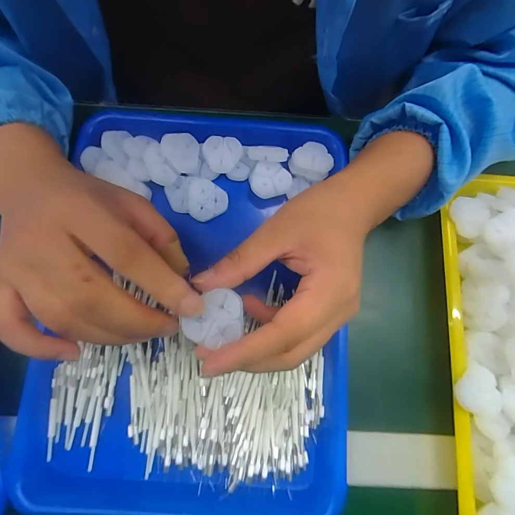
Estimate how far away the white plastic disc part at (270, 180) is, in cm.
30.2
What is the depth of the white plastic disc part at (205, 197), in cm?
29.9
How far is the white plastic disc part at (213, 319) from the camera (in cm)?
19.2
